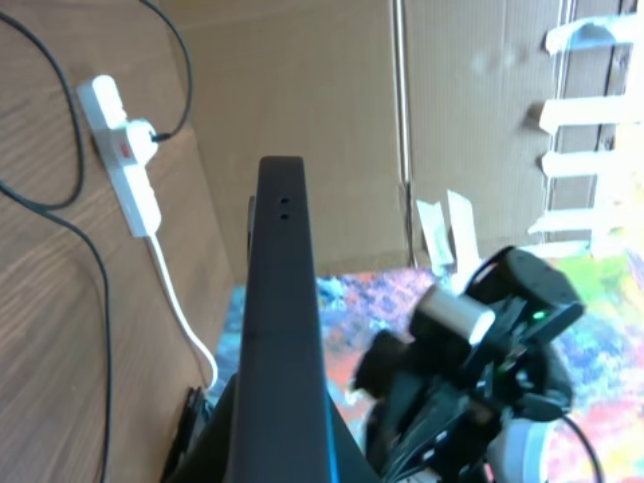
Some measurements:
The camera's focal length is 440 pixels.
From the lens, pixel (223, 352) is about 121.4 cm away.
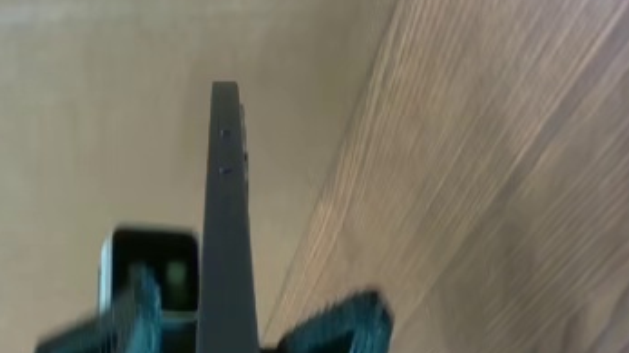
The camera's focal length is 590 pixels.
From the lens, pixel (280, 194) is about 60.9 cm away.
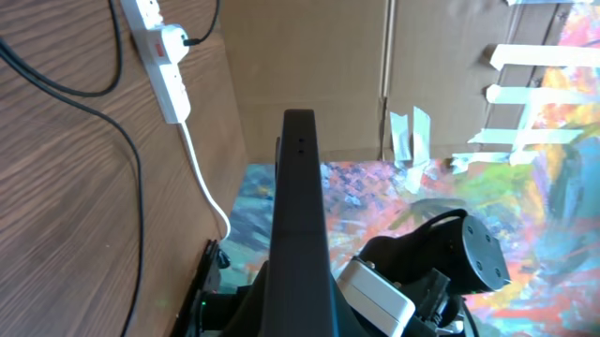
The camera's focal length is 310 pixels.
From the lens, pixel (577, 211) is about 108.8 cm away.
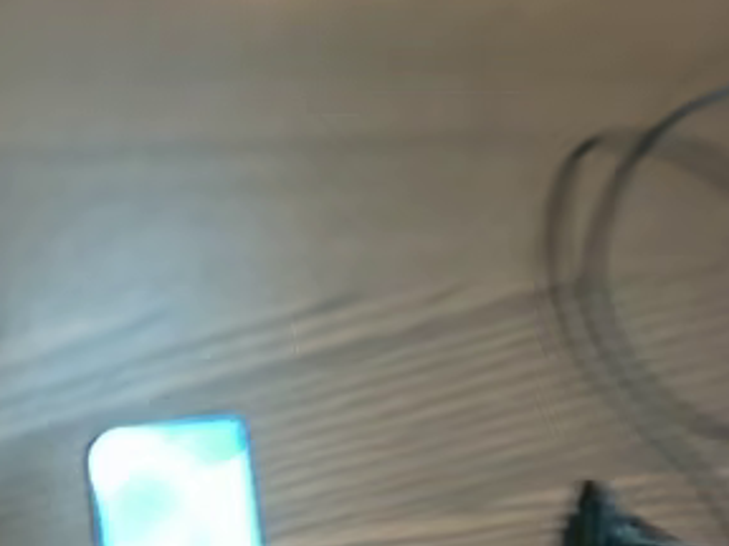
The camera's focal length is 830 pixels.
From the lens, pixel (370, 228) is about 47.4 cm away.
